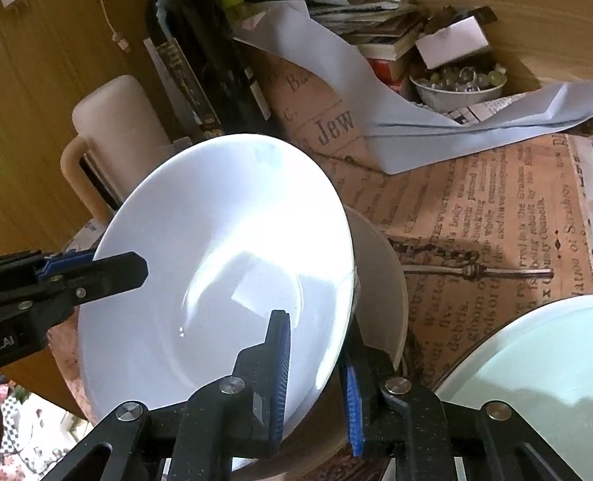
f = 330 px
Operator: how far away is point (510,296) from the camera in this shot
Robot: 0.158 metres
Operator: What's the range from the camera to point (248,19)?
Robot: 0.257 metres
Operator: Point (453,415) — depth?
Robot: 0.068 metres
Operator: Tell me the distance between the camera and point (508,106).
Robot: 0.245 metres
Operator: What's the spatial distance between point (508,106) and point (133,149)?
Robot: 0.360 metres
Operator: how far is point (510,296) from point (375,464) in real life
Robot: 0.116 metres
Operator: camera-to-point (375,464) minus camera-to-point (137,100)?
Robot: -0.153 metres
